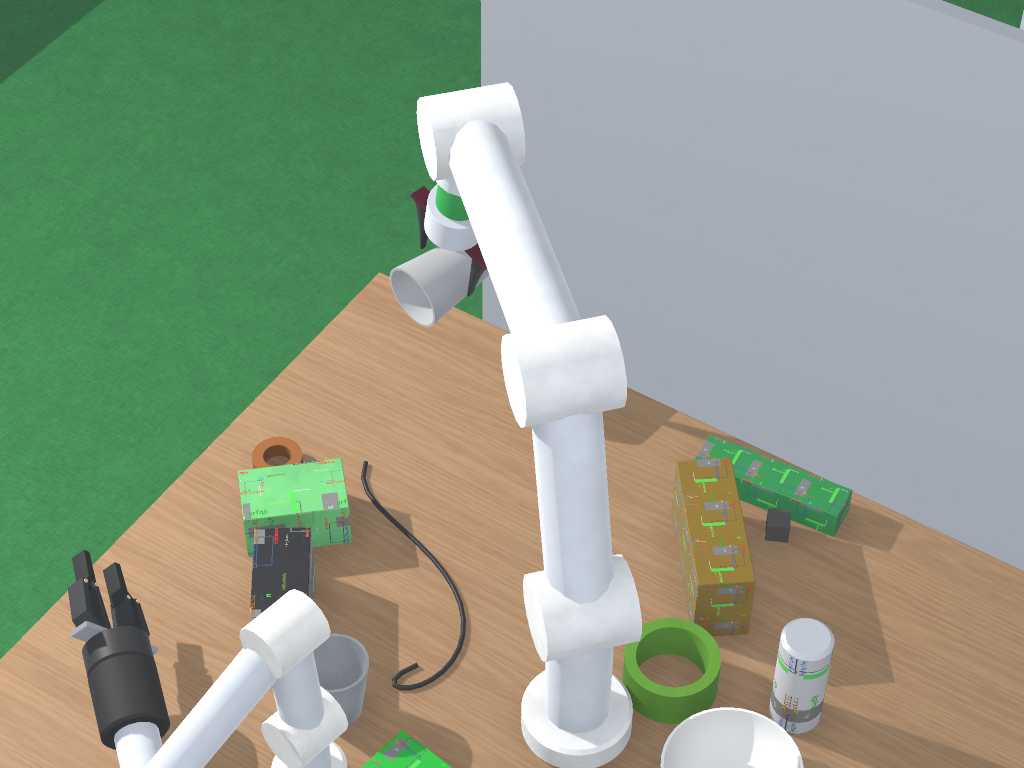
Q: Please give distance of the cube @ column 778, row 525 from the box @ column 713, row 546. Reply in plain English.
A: That's roughly 0.4 feet.
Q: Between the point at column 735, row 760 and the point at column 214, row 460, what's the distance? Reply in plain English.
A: Approximately 2.3 feet.
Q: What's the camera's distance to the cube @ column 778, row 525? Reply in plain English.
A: Close to 8.0 feet.
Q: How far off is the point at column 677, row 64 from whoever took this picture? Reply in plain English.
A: Looks like 8.4 feet.
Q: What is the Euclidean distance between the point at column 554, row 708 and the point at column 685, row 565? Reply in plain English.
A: I'd say 0.8 feet.
